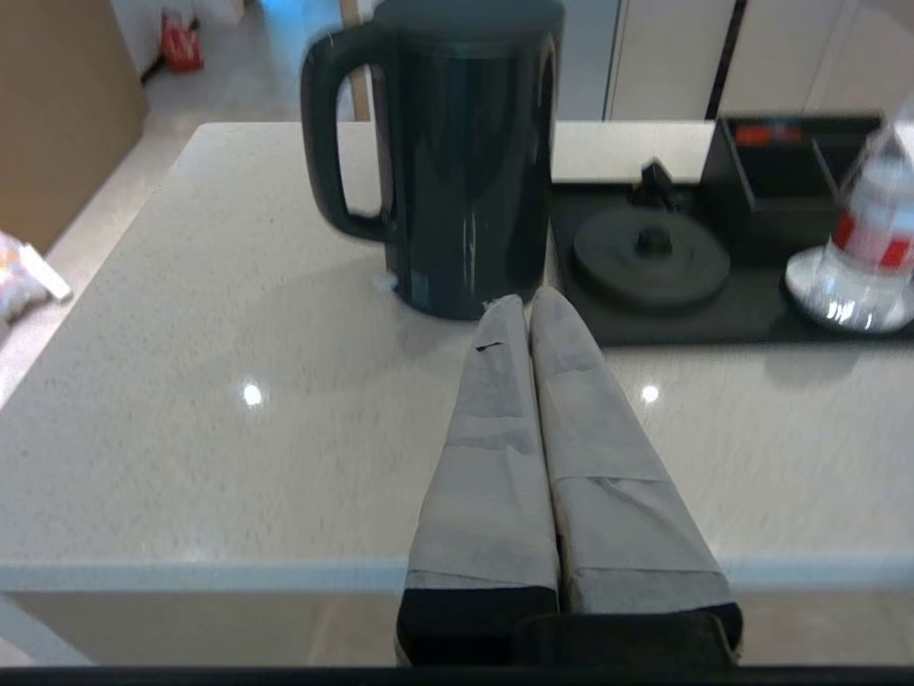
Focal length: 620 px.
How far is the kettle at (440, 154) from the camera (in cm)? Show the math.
Physical span ≈ 18.0 cm
Edges: (304, 143), (551, 164)
Apparent span = √((551 − 304)² + (164 − 143)²) = 248 px
Distance from the camera = focal length × physical span ÷ apparent span = 620 × 18.0 ÷ 248 = 45.0 cm
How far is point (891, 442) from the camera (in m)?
0.43
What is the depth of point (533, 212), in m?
0.48
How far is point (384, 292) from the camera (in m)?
0.55
